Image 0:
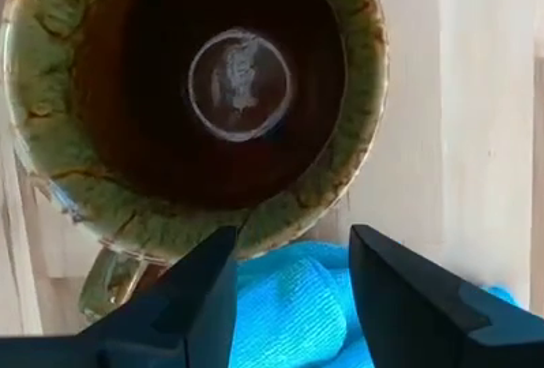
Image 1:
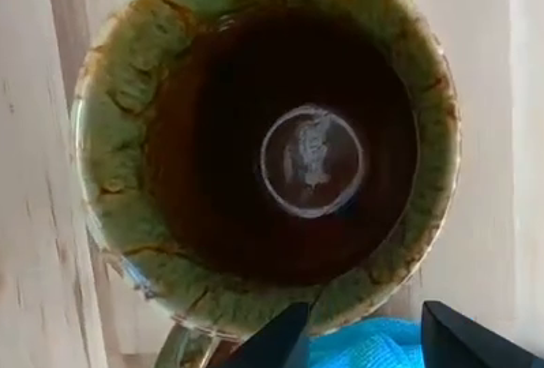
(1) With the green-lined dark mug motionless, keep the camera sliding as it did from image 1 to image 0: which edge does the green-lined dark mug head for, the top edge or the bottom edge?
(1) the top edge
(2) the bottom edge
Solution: (1)
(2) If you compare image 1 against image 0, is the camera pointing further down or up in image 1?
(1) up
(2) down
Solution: (1)
